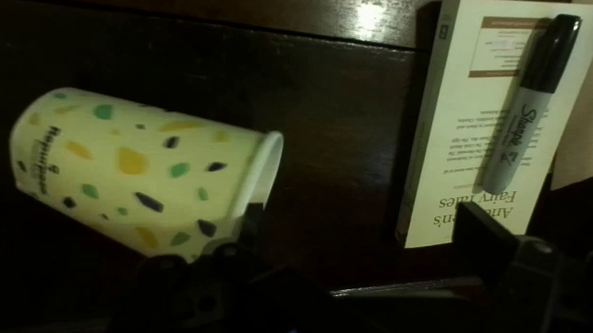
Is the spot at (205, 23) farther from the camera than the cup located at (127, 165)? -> Yes.
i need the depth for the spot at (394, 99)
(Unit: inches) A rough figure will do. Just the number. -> 11
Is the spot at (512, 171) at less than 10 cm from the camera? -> No.
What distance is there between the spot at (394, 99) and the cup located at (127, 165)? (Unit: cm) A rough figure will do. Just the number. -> 20
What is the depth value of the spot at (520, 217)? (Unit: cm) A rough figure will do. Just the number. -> 33
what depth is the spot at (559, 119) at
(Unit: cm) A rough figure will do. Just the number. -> 29
